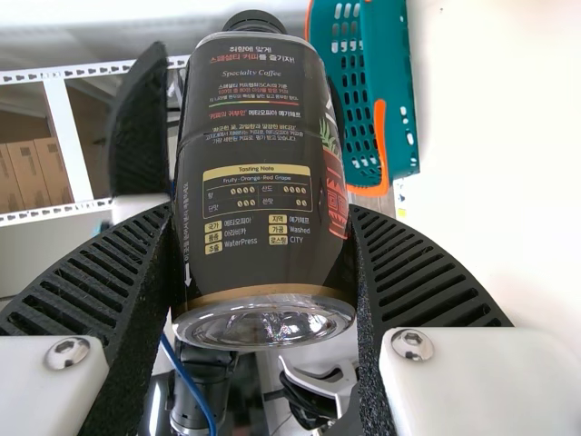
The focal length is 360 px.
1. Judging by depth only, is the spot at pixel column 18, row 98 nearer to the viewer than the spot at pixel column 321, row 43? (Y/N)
N
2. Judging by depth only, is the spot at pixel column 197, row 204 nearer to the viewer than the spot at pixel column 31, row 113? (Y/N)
Y
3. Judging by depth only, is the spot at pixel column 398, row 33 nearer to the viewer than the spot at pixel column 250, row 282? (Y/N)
N
